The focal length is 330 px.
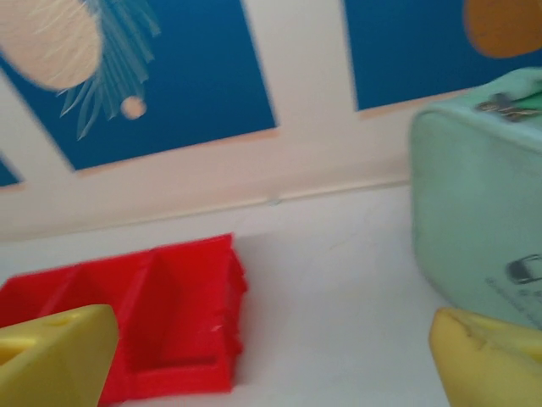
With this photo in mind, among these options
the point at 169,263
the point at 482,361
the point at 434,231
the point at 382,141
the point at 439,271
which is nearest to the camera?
the point at 482,361

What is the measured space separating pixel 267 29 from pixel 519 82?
1.071 feet

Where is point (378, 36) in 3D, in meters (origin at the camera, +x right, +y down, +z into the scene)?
(0.149, -0.229, 0.452)

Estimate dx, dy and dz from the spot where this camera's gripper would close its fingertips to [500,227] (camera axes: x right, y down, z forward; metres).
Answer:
(0.169, -0.016, 0.149)

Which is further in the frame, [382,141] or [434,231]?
[382,141]

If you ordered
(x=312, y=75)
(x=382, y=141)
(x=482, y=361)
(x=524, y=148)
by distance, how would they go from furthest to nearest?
(x=382, y=141) → (x=312, y=75) → (x=524, y=148) → (x=482, y=361)

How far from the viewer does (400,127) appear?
1.733ft

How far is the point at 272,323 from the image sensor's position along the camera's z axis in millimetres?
405

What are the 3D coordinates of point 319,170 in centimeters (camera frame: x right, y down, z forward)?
(8.9, -5.8, 59.0)

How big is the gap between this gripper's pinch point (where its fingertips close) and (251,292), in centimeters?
37.0

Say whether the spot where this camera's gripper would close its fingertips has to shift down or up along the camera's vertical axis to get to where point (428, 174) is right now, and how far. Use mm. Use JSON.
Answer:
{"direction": "up", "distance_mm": 60}

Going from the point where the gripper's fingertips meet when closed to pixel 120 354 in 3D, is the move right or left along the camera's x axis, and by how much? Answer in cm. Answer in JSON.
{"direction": "left", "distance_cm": 15.6}

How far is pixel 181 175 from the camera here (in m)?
0.624

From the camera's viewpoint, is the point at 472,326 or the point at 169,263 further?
the point at 169,263

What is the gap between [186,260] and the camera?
1.505 ft

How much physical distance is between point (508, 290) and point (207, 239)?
0.329 meters

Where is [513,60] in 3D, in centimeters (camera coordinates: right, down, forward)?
(33.6, -19.6, 45.3)

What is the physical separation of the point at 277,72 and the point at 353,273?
30.9 centimetres

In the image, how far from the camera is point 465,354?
7.9 centimetres

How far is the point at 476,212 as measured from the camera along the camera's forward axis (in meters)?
0.260

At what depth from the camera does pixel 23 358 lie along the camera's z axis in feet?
0.209

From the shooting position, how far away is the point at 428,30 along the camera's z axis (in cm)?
44.0

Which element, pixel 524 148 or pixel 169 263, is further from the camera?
pixel 169 263

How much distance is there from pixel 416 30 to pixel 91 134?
1.789 feet

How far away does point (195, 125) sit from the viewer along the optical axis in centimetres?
56.0

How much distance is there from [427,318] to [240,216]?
34.5cm

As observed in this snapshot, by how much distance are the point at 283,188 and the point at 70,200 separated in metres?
0.445
